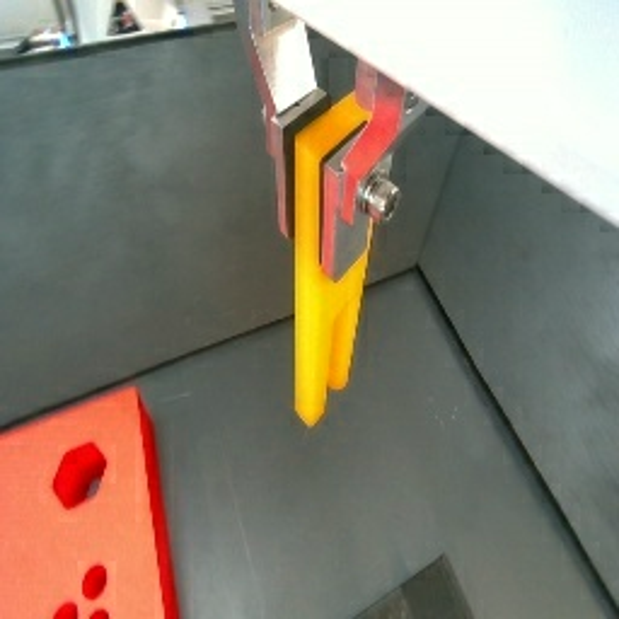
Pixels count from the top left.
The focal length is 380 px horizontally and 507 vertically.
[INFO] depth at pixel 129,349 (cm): 34.5
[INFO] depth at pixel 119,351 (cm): 34.3
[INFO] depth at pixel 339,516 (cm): 31.1
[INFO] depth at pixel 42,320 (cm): 32.0
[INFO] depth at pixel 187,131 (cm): 33.5
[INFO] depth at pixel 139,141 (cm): 32.4
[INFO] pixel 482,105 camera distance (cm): 6.8
